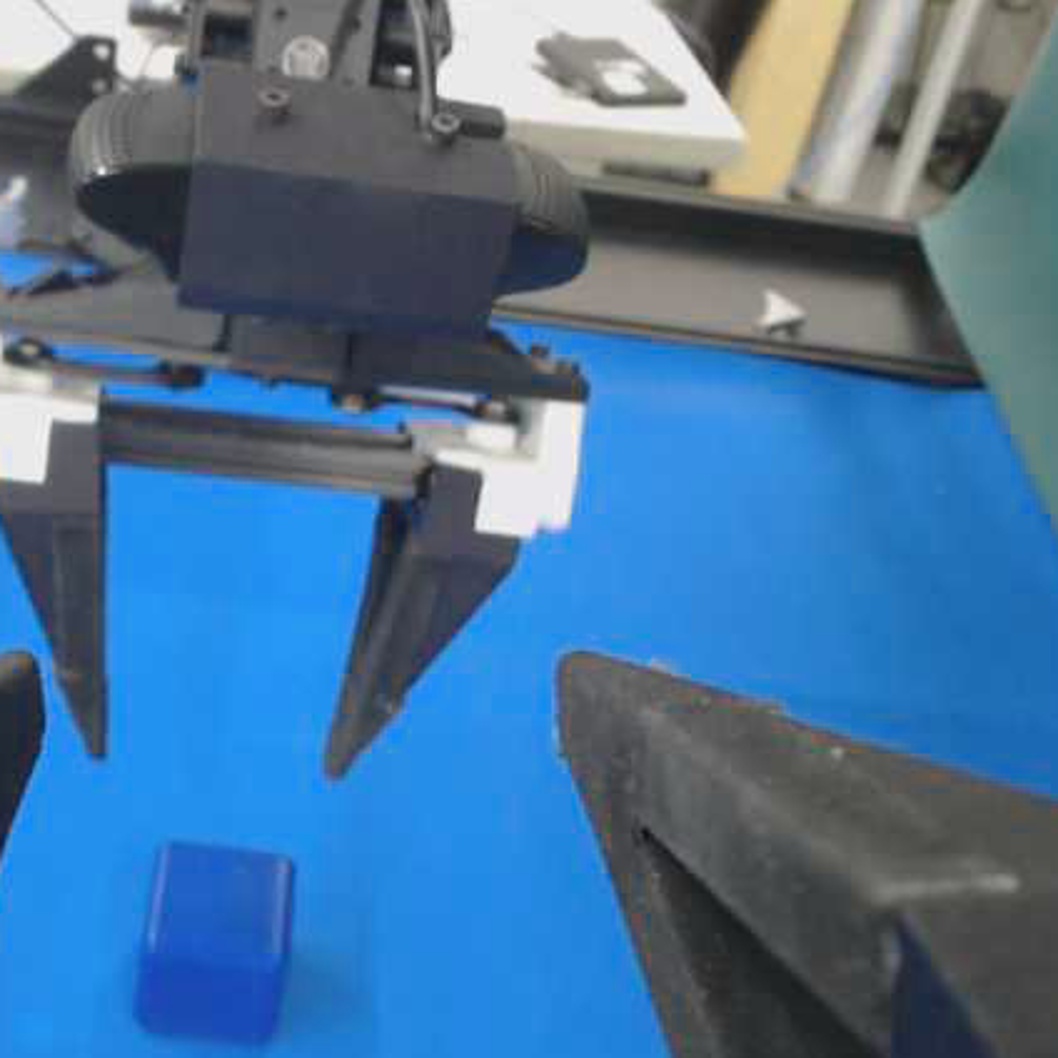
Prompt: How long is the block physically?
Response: ~54 millimetres

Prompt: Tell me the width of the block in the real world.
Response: ~39 millimetres

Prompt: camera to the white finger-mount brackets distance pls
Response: ~312 millimetres

